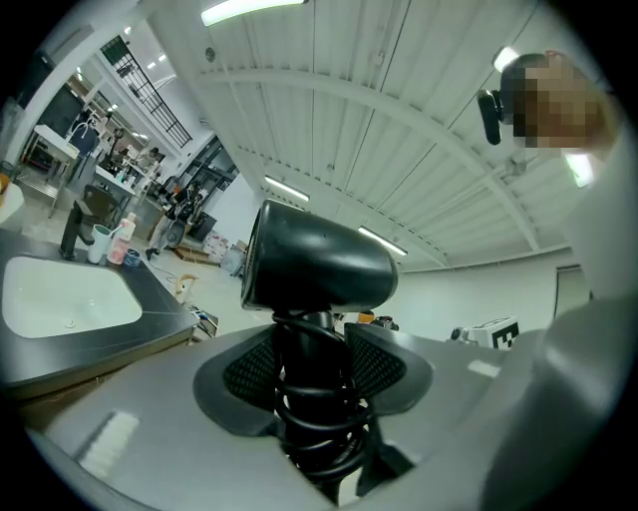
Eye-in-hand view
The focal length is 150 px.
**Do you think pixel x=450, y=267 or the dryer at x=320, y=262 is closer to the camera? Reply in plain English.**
The dryer at x=320, y=262 is the nearer one.

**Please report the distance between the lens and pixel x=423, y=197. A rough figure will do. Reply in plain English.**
Estimated at 1.8 m.

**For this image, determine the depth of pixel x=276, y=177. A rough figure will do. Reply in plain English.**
It's about 3.5 m away.

